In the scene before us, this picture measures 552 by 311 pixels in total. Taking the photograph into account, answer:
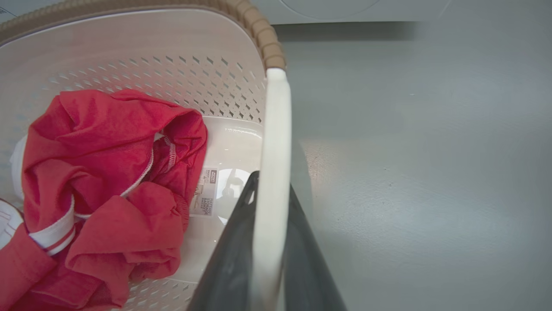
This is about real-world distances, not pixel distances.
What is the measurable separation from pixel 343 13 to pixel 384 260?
27.3cm

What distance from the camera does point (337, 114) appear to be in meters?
0.24

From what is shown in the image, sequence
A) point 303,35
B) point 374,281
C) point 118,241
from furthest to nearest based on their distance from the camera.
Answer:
point 303,35
point 374,281
point 118,241

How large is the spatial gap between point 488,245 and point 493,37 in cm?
21.6

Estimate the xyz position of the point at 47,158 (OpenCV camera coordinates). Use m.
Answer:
(-0.171, -0.010, 0.152)

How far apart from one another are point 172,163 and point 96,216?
84 mm

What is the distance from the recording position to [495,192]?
0.618 ft

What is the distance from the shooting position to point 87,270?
0.14 metres

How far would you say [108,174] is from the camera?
18.0cm

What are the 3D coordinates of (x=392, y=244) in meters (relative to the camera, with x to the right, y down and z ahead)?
(0.112, 0.070, 0.200)

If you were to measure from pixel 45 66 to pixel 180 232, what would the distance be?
0.699ft

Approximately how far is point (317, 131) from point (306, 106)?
0.03 m

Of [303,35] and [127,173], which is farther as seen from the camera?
[303,35]

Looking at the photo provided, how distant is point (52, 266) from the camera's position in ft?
0.45

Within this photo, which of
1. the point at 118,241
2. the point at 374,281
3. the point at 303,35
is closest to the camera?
the point at 118,241

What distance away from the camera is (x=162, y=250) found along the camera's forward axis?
0.17 metres

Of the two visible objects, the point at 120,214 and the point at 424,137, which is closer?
the point at 120,214

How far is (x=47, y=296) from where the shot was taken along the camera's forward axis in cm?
13.6

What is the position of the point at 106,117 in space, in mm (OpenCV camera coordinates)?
(-143, -46, 175)

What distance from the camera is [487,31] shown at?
21.5 cm

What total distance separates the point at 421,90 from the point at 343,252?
18.9 centimetres

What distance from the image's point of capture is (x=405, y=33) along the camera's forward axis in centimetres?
23.8

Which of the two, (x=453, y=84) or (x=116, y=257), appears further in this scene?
(x=453, y=84)
